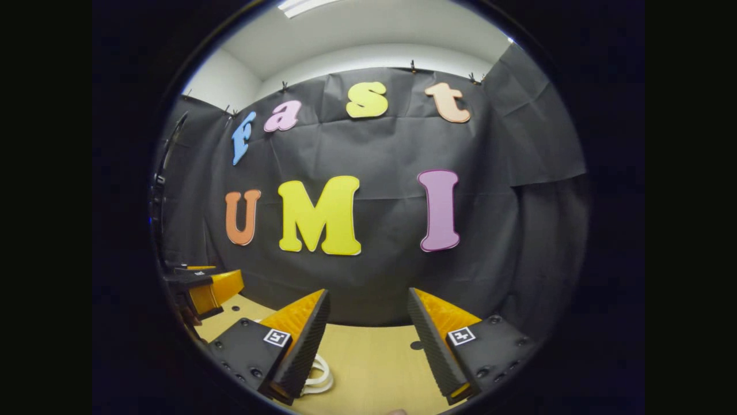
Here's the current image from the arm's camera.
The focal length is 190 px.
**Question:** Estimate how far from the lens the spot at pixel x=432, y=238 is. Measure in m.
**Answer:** 0.654m

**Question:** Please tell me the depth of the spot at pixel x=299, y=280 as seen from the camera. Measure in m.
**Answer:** 0.728m

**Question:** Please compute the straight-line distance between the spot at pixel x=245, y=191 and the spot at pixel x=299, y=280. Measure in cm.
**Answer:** 57.3cm

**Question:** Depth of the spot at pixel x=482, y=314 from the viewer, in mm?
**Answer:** 660mm

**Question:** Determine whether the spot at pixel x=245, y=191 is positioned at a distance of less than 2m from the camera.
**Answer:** Yes

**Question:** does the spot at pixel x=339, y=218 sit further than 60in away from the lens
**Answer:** No

